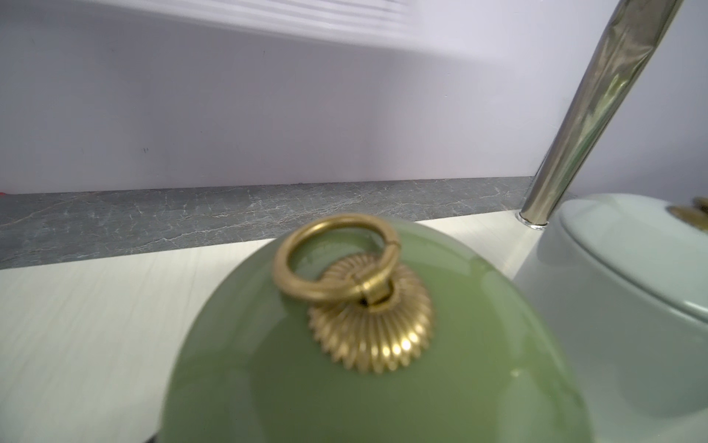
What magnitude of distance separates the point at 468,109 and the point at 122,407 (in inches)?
20.73

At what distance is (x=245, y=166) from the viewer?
37.5 cm

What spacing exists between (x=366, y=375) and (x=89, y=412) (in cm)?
12.7

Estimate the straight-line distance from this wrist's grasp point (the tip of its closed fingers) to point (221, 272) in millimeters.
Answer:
105

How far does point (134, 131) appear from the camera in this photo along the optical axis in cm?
31.1

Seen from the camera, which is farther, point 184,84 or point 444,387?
point 184,84

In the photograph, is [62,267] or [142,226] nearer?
[62,267]

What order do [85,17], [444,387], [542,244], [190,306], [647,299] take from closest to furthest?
[444,387]
[647,299]
[542,244]
[190,306]
[85,17]

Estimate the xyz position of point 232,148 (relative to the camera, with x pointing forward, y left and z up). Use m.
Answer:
(0.357, 0.179, 0.094)

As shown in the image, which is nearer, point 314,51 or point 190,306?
point 190,306

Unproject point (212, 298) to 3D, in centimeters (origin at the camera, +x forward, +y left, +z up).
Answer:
(5.8, 3.4, -1.8)

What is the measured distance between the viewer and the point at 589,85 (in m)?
0.191

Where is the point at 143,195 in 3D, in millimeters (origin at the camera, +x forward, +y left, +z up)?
(317, 273, 27)

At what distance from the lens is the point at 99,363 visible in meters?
0.108

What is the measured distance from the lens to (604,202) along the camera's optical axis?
100 mm

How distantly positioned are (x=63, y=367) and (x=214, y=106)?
0.988 feet

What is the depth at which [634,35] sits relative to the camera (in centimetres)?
16.8

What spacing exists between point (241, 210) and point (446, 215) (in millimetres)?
291

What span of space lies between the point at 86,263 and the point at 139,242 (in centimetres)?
12.4

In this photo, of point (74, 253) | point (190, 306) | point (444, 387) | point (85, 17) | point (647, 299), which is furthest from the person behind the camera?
point (85, 17)

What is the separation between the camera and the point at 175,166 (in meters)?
0.345

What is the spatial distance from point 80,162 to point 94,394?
0.343 m

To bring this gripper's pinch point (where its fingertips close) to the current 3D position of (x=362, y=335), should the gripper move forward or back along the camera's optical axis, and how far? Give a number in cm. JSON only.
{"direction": "back", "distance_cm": 5.3}

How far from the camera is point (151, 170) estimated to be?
0.338 m

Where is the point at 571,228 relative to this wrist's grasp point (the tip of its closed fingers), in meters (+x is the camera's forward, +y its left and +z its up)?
(0.000, -0.082, 0.047)

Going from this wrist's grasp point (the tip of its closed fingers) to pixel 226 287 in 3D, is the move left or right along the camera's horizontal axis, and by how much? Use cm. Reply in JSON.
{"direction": "left", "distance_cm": 3.1}

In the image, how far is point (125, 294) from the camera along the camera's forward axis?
5.32 inches
